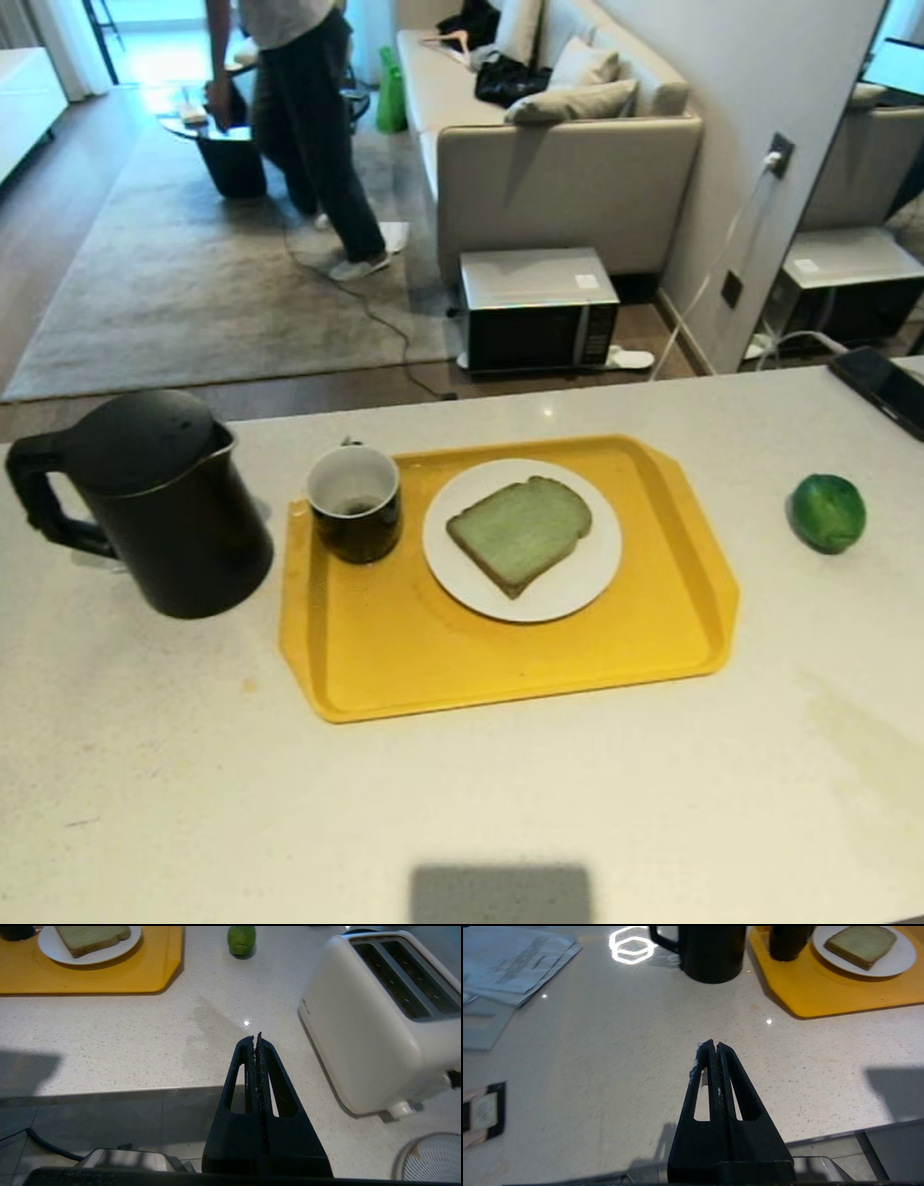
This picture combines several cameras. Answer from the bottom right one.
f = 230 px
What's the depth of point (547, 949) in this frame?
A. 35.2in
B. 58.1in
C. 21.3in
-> C.
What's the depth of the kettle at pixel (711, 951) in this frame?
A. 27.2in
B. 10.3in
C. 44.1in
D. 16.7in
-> D.
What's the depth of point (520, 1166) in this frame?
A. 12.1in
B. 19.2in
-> A.
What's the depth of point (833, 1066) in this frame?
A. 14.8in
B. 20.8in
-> A.
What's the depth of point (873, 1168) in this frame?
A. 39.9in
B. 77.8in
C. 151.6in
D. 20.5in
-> A.
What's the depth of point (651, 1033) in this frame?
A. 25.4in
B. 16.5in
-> B.
